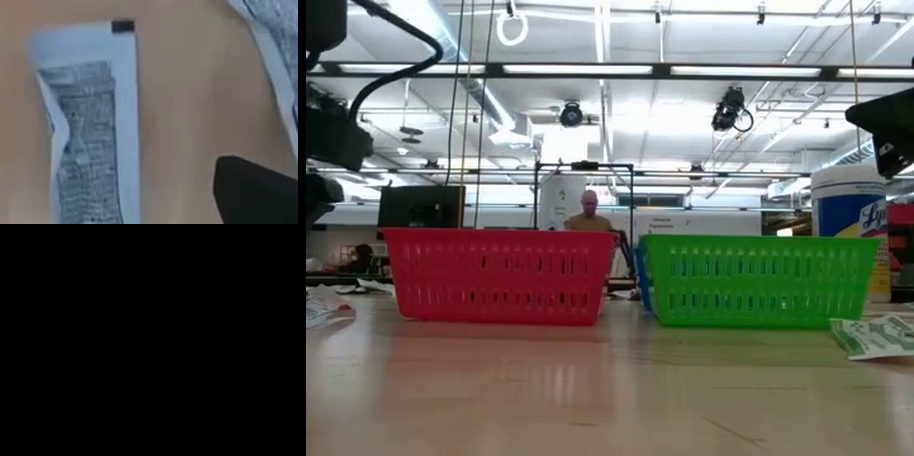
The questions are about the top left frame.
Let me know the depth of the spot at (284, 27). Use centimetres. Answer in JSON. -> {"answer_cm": 12.2}
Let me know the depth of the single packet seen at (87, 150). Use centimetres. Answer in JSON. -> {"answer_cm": 12.0}
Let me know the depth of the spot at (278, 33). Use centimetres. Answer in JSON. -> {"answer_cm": 12.3}
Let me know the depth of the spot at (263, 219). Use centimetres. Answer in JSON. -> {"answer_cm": 9.8}
